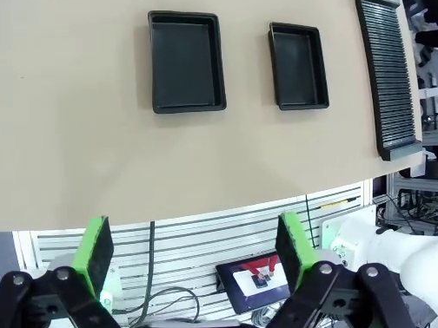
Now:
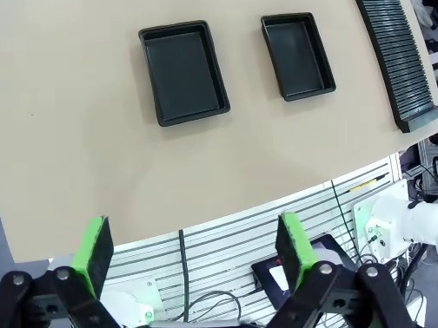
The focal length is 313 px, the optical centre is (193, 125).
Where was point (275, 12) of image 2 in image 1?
[283, 21]
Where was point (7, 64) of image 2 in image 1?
[5, 21]
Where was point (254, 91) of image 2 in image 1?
[250, 94]
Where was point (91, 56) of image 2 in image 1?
[95, 29]
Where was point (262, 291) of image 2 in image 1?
[224, 293]
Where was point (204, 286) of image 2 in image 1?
[166, 281]
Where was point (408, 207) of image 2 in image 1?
[376, 233]
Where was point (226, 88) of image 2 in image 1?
[224, 86]
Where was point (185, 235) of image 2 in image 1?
[156, 227]
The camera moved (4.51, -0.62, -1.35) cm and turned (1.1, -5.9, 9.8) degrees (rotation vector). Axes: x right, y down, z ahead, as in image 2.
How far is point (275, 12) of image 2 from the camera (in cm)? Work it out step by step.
In image 1: (283, 21)
Lens distortion: too large to triangulate
Depth: about 66.5 cm
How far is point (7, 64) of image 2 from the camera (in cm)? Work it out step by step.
In image 1: (5, 21)
Lens distortion: too large to triangulate
Depth: about 53.6 cm
